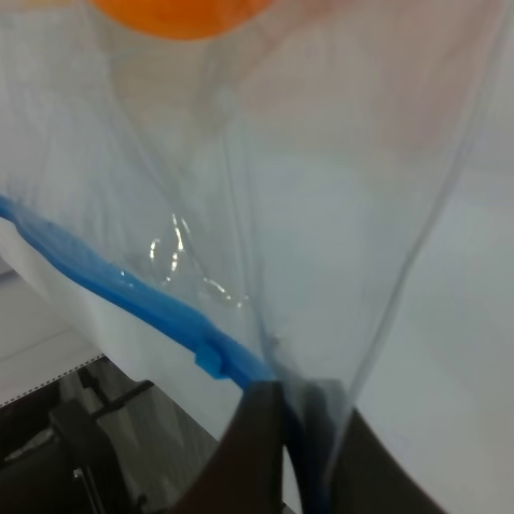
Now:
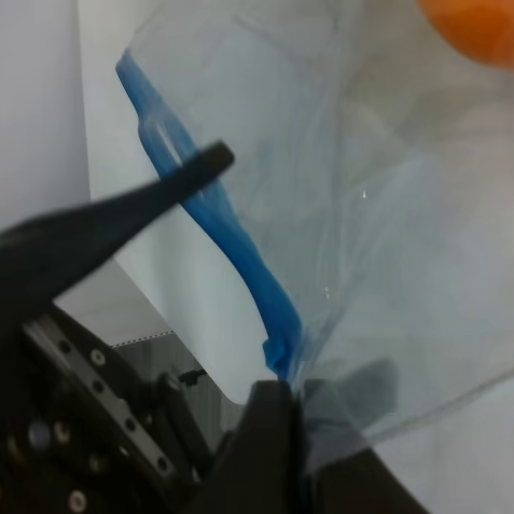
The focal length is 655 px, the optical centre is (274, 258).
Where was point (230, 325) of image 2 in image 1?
[107, 309]
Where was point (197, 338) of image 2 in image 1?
[92, 331]
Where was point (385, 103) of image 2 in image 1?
[124, 53]
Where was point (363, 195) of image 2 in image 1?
[141, 148]
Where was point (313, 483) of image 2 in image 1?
on the gripper
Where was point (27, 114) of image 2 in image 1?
out of view
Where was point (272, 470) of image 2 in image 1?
on the gripper
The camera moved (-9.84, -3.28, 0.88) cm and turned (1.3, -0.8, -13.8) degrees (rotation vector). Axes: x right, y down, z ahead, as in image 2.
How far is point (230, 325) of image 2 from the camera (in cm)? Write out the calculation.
Match in image 1: (107, 309)
Lens distortion: small
With the camera's turn undone = (107, 309) rotated by (-1.3, 0.8, 13.8) degrees = (107, 283)
Shift in x = 107 - 230 = -123 px
Pixels from centre = 107 - 274 = -167 px
Depth = (focal length · move right - pixels from centre · move ahead) / shift = (655 · (-9.84) - (-167) · 0.88) / (-123) = (-6445.2 - (-146.96)) / (-123) = -6298.24 / (-123) = 51.2 cm
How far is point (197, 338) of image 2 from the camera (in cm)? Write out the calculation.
Match in image 1: (92, 331)
Lens distortion: small
With the camera's turn undone = (92, 331) rotated by (-1.3, 0.8, 13.8) degrees = (87, 301)
Shift in x = 87 - 197 = -110 px
Pixels from centre = 87 - 274 = -187 px
Depth = (focal length · move right - pixels from centre · move ahead) / shift = (655 · (-9.84) - (-187) · 0.88) / (-110) = (-6445.2 - (-164.56)) / (-110) = -6280.64 / (-110) = 57.1 cm
